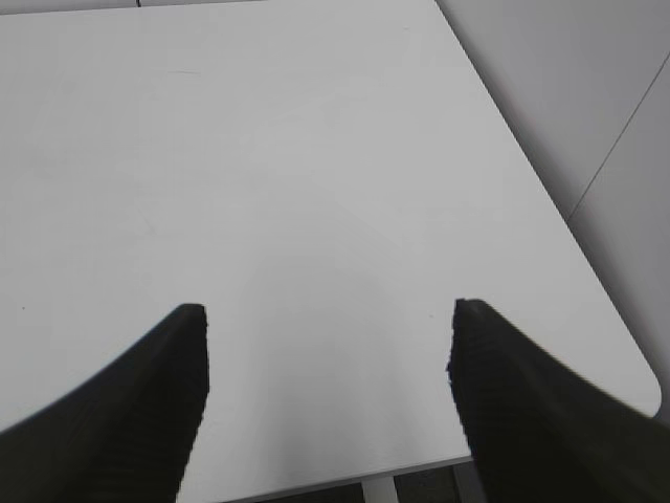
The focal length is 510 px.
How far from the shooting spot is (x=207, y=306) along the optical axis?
391 mm

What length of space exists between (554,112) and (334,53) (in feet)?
0.82

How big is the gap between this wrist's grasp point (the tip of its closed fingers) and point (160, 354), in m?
0.04

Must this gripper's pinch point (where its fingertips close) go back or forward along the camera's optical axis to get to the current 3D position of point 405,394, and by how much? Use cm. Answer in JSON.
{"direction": "forward", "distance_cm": 23.5}

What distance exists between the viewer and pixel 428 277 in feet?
1.36

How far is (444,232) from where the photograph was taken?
1.455 ft

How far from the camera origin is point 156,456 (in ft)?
0.29

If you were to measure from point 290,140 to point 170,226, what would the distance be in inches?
5.73

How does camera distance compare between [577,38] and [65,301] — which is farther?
[577,38]

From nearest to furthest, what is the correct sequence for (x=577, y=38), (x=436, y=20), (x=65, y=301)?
(x=65, y=301) → (x=577, y=38) → (x=436, y=20)

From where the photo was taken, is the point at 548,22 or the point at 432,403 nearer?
the point at 432,403

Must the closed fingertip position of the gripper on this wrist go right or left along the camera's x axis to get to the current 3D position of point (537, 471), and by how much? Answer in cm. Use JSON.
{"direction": "right", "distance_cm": 3.1}

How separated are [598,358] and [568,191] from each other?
16.9 cm

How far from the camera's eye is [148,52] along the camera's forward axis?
1.903 ft

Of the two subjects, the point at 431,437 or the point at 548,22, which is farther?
the point at 548,22

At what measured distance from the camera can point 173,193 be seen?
457 mm

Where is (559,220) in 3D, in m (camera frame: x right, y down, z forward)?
(0.197, -0.011, 0.457)

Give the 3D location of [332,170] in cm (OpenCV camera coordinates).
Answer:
(-0.5, -5.9, 48.3)

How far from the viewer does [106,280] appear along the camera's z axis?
40.1 centimetres

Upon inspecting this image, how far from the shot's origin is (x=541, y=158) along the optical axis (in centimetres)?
51.8

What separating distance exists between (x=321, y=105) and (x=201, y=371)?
457mm

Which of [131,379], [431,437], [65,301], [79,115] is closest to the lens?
[131,379]

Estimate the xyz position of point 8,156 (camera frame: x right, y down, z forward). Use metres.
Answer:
(-0.302, -0.070, 0.476)

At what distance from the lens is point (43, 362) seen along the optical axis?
0.36m

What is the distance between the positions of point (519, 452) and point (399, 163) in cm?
42.0

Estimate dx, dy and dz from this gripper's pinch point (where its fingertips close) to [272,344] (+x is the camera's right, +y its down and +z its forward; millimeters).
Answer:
(-46, 56, 253)

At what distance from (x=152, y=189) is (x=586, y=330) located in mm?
378
